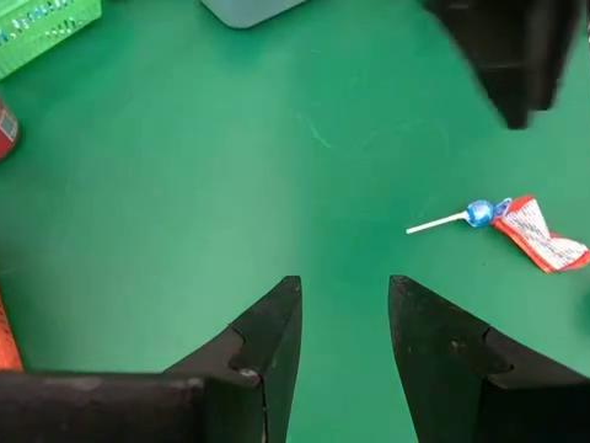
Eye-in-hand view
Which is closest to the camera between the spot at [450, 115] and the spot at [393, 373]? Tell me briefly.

The spot at [393, 373].

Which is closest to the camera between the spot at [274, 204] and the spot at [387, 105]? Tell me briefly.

The spot at [274, 204].

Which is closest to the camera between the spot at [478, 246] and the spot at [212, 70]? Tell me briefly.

The spot at [478, 246].

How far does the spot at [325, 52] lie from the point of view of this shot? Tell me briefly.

About 409 mm.

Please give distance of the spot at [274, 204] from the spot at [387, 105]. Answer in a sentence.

The distance is about 155 mm.

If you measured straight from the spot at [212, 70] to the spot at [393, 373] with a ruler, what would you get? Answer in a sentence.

My estimate is 314 mm.

